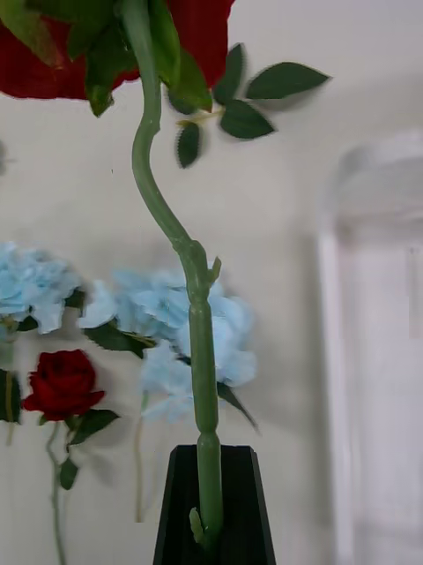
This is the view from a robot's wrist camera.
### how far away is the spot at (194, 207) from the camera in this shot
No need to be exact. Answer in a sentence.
It's 364 mm away.

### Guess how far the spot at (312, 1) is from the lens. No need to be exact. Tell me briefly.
About 310 mm.

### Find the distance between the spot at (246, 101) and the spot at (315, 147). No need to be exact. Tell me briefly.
81 mm

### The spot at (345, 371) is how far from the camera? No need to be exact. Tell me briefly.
Maybe 304 mm.

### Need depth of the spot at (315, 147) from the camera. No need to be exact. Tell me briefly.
Around 315 mm.

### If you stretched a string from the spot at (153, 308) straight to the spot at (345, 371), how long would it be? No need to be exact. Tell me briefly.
~176 mm

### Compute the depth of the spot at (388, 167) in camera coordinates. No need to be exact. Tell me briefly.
Somewhere near 294 mm.

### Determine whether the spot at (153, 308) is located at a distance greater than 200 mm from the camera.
Yes

